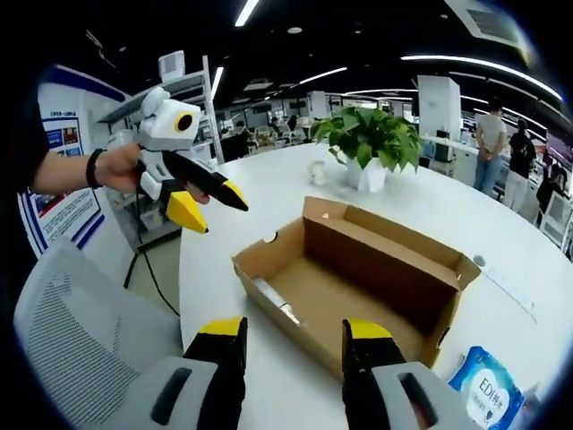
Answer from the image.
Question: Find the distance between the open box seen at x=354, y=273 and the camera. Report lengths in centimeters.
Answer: 31

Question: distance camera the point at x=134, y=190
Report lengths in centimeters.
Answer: 20

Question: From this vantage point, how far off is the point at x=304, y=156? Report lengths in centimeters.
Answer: 120

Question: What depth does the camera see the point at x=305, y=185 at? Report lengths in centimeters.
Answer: 73

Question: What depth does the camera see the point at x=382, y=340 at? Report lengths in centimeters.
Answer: 7

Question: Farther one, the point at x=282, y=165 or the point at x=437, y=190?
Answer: point at x=282, y=165

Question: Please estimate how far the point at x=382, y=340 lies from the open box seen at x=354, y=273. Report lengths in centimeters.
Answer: 25

